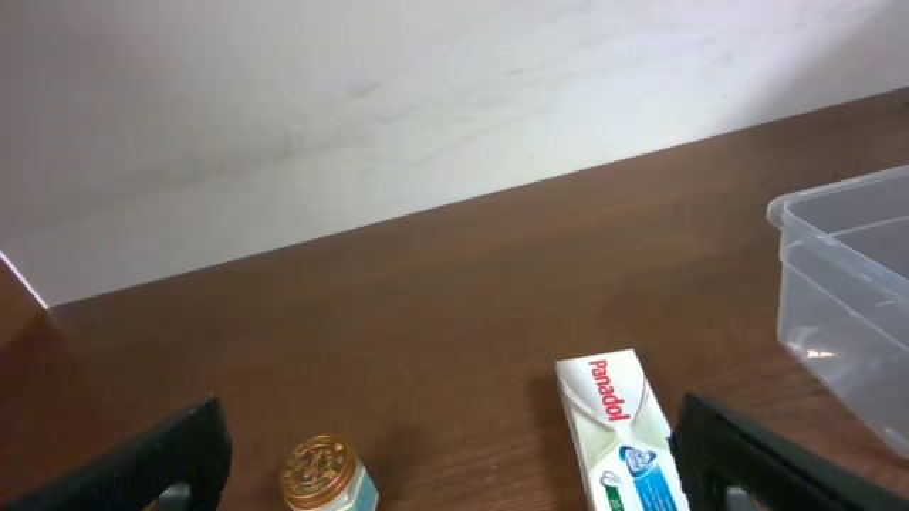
> Rotating the image by a half turn, which half holds the white Panadol box seen at (x=617, y=419), left or right?
left
> Is the white Panadol box seen at (x=617, y=419) closer to the image's right edge than to its left edge?
yes
> A hand reaching in from which edge of the photo is more likely to knock the container seen at (x=841, y=220), right or left?
right
